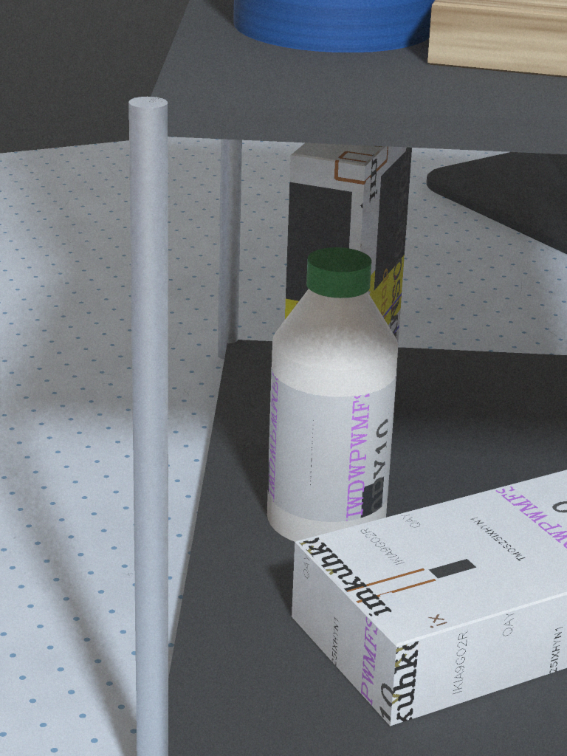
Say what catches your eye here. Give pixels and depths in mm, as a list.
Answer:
- bottle (331,402): 746 mm

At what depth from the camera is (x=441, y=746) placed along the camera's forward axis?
652 millimetres

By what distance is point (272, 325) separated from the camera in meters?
1.037

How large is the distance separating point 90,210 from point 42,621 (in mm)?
530

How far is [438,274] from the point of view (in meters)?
1.122

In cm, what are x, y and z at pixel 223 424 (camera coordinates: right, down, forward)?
(-3.4, 2.6, 89.1)

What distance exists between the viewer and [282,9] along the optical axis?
57.1 centimetres

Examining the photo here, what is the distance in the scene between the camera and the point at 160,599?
0.593m

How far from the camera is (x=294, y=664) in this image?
2.291 feet

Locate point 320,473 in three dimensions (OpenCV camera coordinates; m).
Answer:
(0.017, 0.046, 0.764)

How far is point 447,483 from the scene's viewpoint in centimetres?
84.2

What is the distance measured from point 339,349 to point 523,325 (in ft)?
1.107

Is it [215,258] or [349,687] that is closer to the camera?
[349,687]

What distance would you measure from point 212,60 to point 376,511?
0.298 meters

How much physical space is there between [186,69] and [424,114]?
3.51 inches

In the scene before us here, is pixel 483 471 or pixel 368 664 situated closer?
pixel 368 664

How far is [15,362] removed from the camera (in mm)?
978

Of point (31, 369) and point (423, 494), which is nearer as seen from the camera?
point (423, 494)
